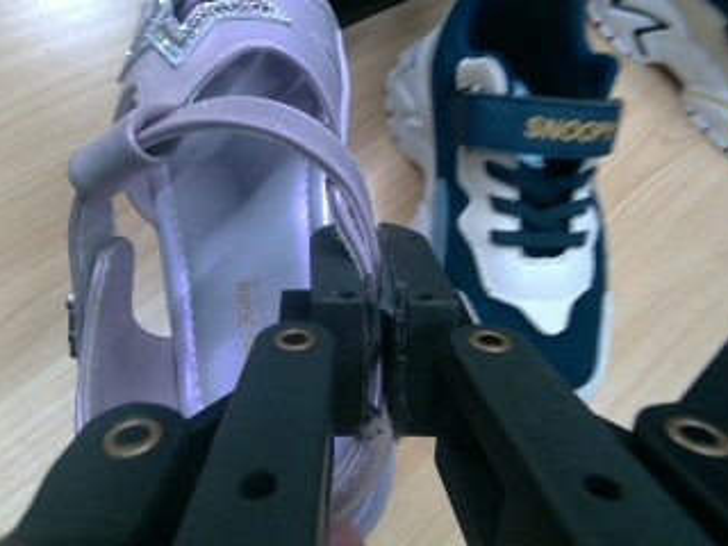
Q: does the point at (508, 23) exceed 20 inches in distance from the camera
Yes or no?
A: No.
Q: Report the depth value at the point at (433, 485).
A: ~8.4 inches.
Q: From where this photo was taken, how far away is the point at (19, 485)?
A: ~7.1 inches.
